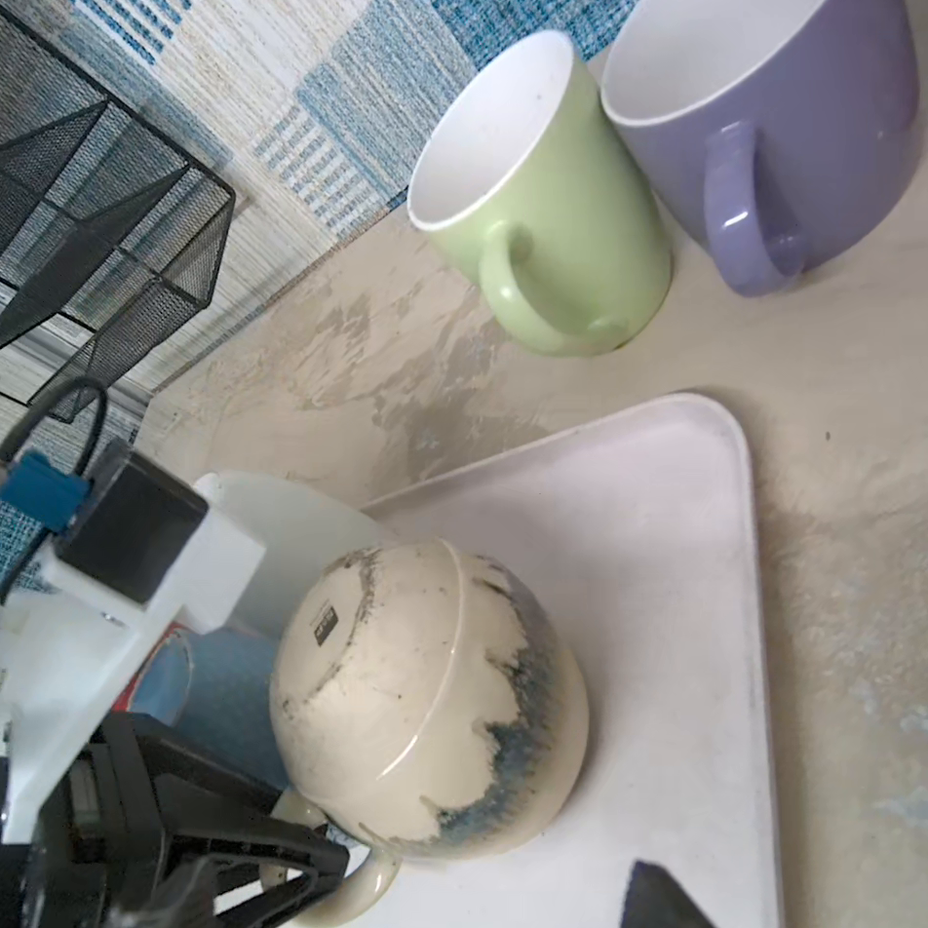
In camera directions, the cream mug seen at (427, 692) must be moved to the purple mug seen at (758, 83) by 9.7 cm right, 16.6 cm up and 0.0 cm forward.
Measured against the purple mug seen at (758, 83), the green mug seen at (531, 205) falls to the left in the image.
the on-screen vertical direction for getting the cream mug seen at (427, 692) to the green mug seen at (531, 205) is up
